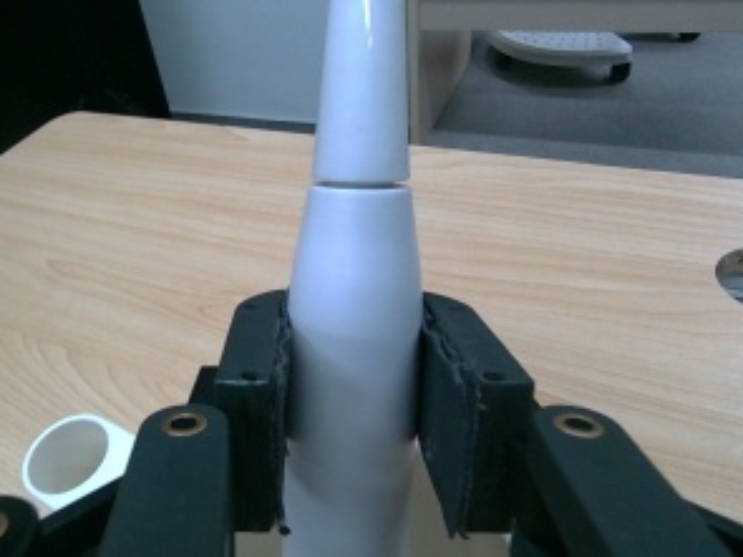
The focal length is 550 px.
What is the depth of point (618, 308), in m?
0.258
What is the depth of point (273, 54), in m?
1.364
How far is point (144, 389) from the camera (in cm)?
26.5
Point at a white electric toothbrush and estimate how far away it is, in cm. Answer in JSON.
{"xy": [353, 283], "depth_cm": 8.7}
